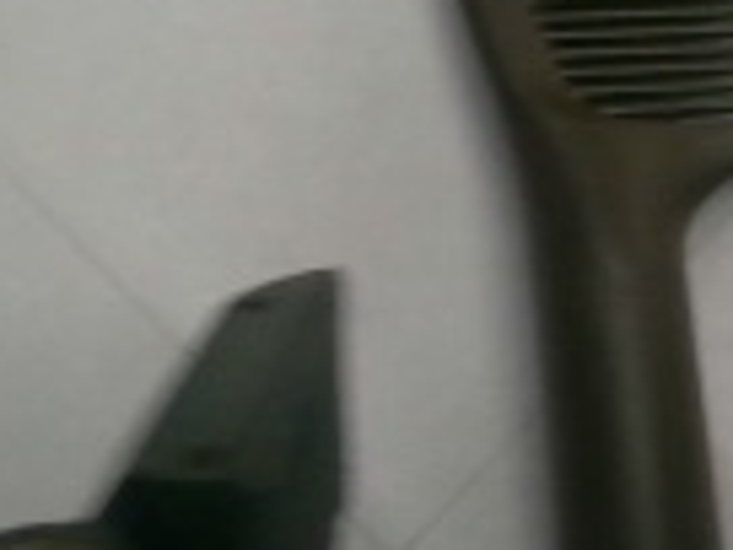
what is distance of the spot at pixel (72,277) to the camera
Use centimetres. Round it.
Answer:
16 cm
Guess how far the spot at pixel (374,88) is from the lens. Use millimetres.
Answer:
158 mm
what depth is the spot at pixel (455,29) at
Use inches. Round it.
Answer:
6 in
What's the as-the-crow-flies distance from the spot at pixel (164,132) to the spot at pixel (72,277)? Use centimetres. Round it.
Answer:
2 cm
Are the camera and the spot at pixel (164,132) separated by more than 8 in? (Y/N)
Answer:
N
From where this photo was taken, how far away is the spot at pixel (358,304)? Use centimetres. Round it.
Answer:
15 cm
